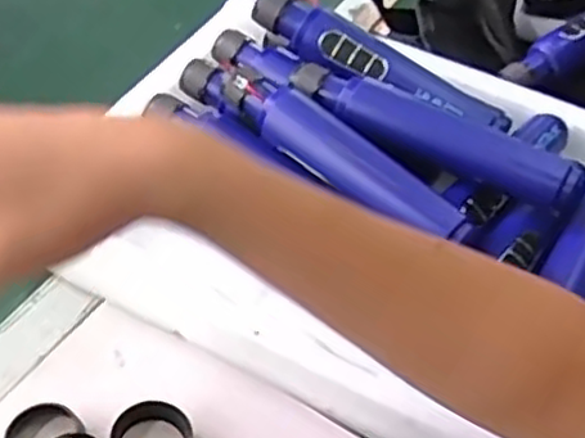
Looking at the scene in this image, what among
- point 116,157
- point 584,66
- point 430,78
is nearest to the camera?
point 116,157

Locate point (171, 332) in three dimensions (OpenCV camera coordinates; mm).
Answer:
(-74, 69, 499)

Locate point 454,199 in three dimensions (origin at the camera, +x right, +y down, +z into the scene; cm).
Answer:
(10.1, -1.2, 53.1)

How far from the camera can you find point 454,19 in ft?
2.287

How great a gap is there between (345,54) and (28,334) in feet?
0.928

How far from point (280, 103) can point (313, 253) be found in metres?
0.220

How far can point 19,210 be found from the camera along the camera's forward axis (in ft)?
0.955

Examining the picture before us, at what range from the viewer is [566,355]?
0.338 m

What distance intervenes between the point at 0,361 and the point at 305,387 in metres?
0.181

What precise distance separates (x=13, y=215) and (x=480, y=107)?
1.221 feet

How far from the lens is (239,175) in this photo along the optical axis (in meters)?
0.313

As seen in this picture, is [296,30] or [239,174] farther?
[296,30]

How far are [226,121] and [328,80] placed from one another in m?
0.073

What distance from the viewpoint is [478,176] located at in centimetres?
51.7

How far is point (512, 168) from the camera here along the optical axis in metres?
0.507

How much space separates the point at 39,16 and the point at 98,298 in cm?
35.2

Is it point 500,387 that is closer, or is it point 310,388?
point 500,387

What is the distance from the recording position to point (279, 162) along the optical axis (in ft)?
1.722

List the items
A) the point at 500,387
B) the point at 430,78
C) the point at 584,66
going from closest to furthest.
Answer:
the point at 500,387 → the point at 430,78 → the point at 584,66

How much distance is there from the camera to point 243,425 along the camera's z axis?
46.7cm

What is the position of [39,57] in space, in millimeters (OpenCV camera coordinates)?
(-217, -139, 699)

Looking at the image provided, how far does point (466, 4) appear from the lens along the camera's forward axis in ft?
2.297
